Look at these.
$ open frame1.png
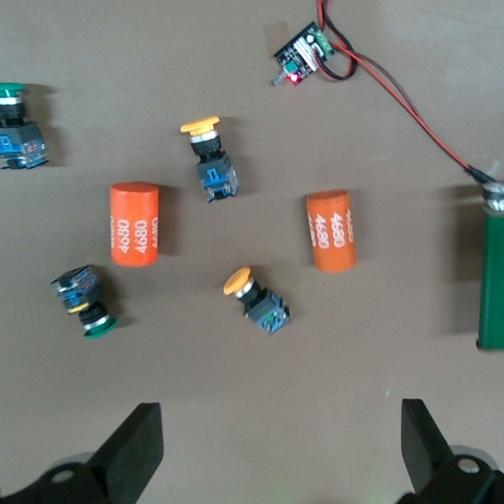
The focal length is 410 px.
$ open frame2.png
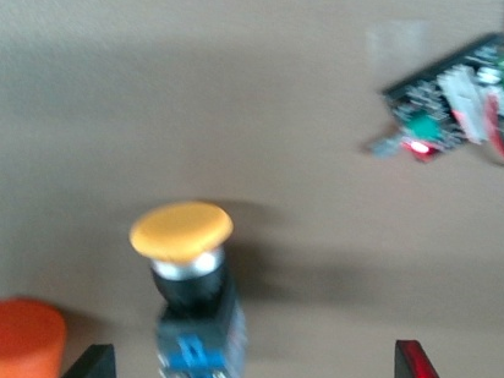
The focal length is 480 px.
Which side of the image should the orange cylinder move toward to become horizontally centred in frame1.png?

right

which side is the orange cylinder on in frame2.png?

left

